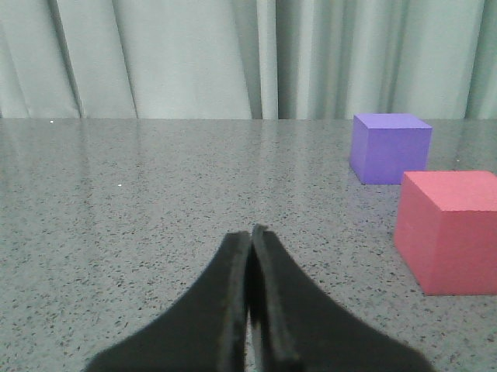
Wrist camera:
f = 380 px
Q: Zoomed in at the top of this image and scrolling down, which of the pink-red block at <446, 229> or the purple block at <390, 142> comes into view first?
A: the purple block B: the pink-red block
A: A
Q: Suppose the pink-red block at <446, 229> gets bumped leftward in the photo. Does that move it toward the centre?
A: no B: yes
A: B
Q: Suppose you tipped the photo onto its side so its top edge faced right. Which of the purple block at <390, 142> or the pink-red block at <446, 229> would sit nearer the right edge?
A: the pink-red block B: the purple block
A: B
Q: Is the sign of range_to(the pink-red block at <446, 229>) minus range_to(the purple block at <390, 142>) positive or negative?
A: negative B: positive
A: A
